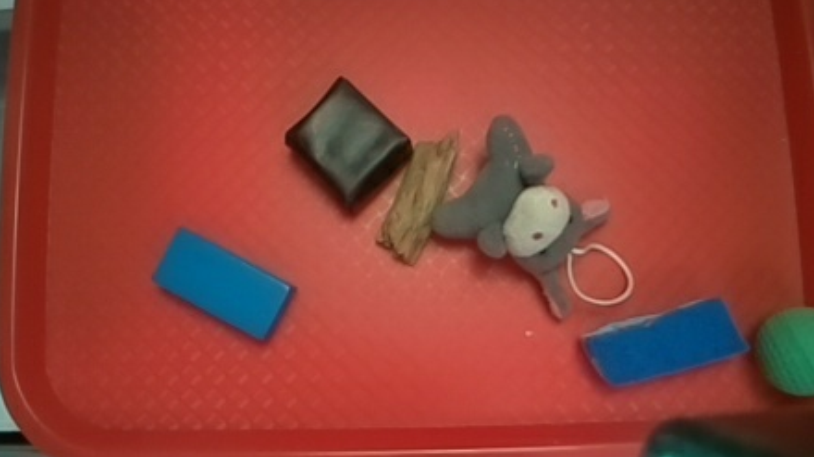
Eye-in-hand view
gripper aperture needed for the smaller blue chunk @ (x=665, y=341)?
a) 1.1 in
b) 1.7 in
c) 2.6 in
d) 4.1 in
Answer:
a
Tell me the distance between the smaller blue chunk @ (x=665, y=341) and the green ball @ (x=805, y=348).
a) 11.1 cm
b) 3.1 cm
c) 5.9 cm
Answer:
c
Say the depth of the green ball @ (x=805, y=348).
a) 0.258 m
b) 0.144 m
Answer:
a
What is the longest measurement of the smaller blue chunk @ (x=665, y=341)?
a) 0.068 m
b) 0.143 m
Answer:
a
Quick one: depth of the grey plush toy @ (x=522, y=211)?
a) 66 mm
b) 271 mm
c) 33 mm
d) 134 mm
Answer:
b
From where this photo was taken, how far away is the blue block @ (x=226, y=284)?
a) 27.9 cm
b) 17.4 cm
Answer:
a
